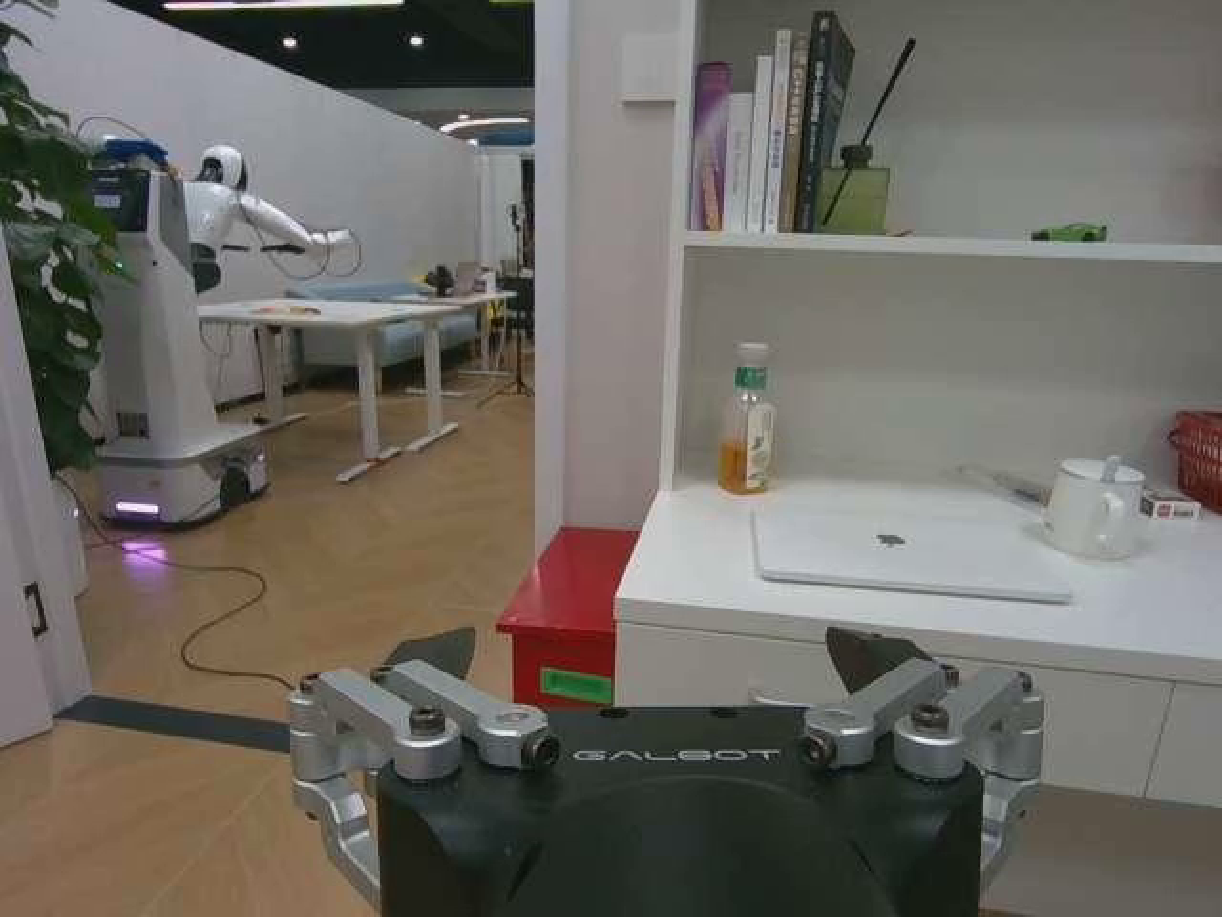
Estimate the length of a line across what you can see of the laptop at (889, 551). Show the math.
True size ≈ 31.2 cm
Opposite edges: (754, 541), (1048, 564)
Apparent size = √((1048 - 754)² + (564 - 541)²) = 295 px
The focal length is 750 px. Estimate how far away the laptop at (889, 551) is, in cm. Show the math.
Depth = focal length · true size / apparent size = 750 · 31.2 / 295 = 79.3 cm
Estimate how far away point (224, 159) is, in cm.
306.9
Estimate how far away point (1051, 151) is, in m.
1.05
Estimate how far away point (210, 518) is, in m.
2.96
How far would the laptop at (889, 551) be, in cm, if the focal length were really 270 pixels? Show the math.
Depth = focal length · true size / apparent size = 270 · 31.2 / 295 = 28.6 cm
